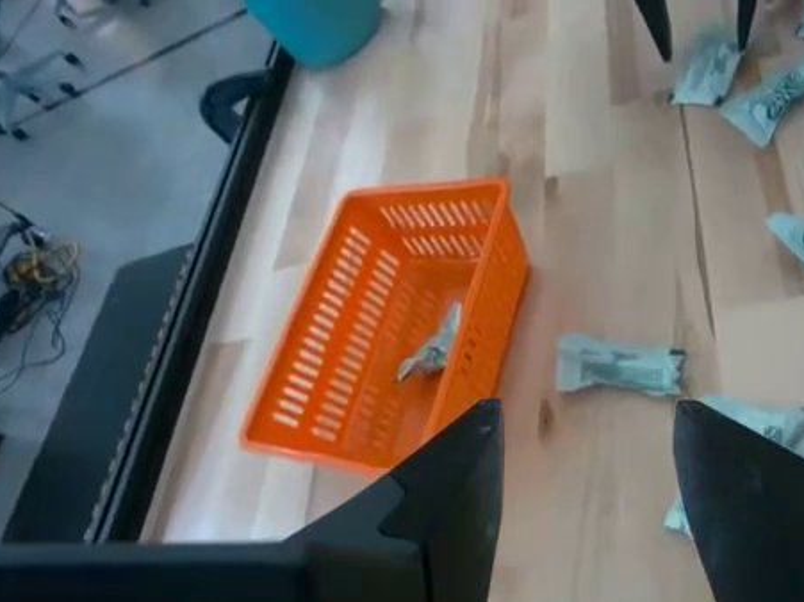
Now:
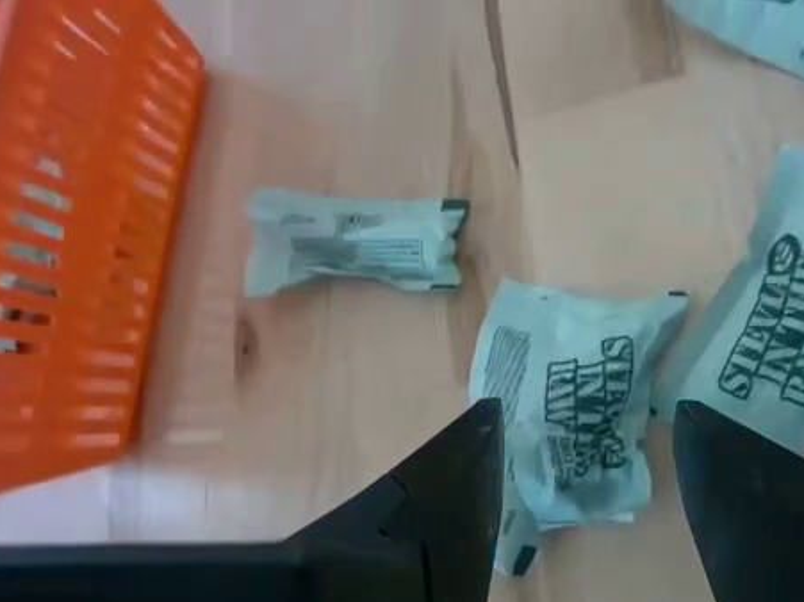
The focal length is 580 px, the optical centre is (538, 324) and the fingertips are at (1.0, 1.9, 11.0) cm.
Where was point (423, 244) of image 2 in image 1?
[663, 372]
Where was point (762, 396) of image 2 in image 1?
out of view
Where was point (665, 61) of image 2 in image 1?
[800, 287]
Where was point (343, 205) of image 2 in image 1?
[613, 347]
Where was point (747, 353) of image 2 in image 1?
out of view
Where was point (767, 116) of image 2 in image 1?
out of view
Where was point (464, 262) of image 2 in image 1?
[682, 383]
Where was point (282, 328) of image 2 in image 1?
[569, 411]
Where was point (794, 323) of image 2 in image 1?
out of view
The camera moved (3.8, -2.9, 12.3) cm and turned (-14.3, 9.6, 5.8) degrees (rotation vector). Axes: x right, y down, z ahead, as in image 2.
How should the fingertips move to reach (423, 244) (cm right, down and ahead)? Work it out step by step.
Match in image 1: (663, 372)
Lens distortion: small
Corrected for the turn = (663, 372) rotated by (14.3, -9.6, -5.8) degrees = (561, 219)
Shift in x = 561 - 423 = 138 px
Pixels from centre = 561 - 538 = 23 px
Depth = (focal length · move right - pixels from centre · move ahead) / shift = (580 · 3.8 - 23 · 12.3) / 138 = (2204 - 282.9) / 138 = 1921.1 / 138 = 13.9 cm
Right of the camera = (x - centre x) · depth / focal length = (423 - 538) · 13.9 / 580 = -2.8 cm
Down from the camera = (y - centre y) · depth / focal length = (244 - 324) · 13.9 / 580 = -1.9 cm
Offset = (right, down, depth) - fingertips = (-2.8, -1.9, 13.9) - (1.0, 1.9, 11.0) = (-3.8, -3.8, 2.9) cm
Would the fingertips close on that exact spot? no
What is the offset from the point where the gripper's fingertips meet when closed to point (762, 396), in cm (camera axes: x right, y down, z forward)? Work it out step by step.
Match in image 1: out of view, so can't triangulate
Depth ≈ 11.1 cm
Right of the camera = (x - centre x) · depth / focal length = (762 - 538) · 11.1 / 580 = 4.3 cm
Down from the camera = (y - centre y) · depth / focal length = (396 - 324) · 11.1 / 580 = 1.4 cm
Offset = (right, down, depth) - fingertips = (4.3, 1.4, 11.1) - (1.0, 1.9, 11.0) = (3.3, -0.5, 0.1) cm
Would the fingertips close on that exact spot? maybe
